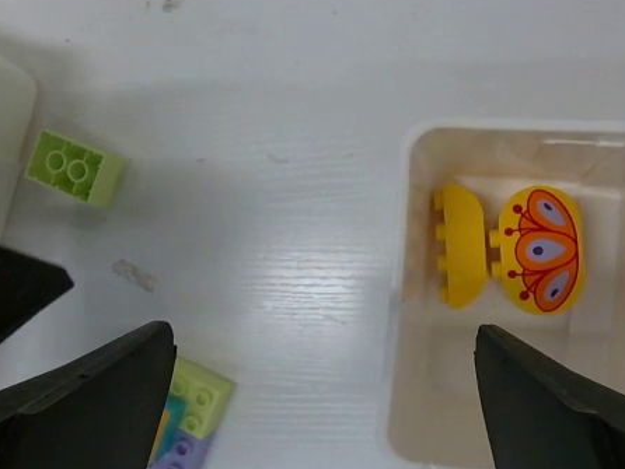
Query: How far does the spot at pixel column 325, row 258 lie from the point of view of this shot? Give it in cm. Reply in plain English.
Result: The distance between the lens and the spot at pixel column 325, row 258 is 31.9 cm.
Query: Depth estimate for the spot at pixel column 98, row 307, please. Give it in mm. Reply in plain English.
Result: The spot at pixel column 98, row 307 has a depth from the camera of 351 mm.
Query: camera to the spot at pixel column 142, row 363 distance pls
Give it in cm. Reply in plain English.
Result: The distance between the lens and the spot at pixel column 142, row 363 is 12.9 cm.
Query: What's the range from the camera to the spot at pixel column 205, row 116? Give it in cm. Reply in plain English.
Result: Along the camera's viewing axis, the spot at pixel column 205, row 116 is 34.0 cm out.
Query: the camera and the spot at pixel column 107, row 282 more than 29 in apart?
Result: No.
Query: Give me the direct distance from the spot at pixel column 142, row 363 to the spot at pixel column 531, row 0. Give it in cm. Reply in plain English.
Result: distance from the spot at pixel column 142, row 363 to the spot at pixel column 531, row 0 is roughly 28.2 cm
